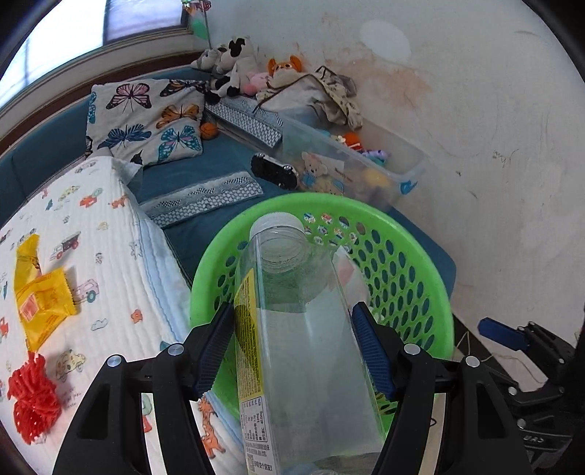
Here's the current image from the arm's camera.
Which sits in front relative to the camera, the surface at (121, 133) or the white printed quilt @ (109, 255)?
Answer:
the white printed quilt @ (109, 255)
Can you estimate how far the surface at (393, 161) is from the surface at (445, 212)?
Answer:
262 mm
